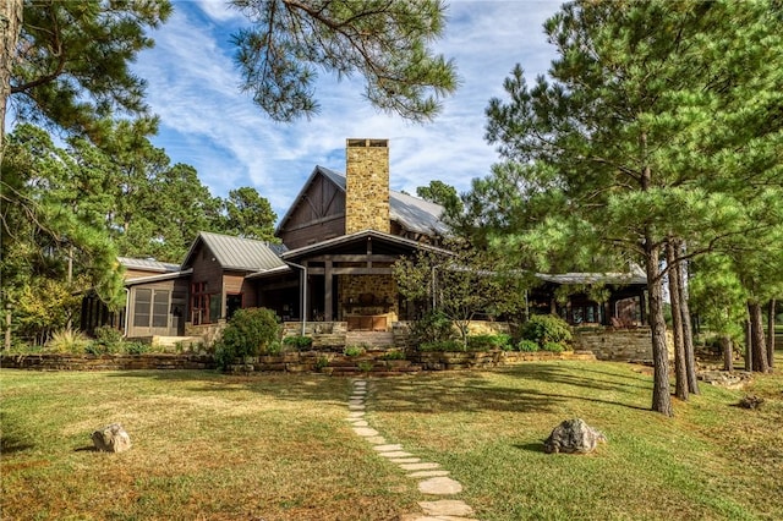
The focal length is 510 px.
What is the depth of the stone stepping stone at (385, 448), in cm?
653.5
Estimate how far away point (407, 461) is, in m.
5.949
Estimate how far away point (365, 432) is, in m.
7.471
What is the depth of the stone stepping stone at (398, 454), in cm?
623.2
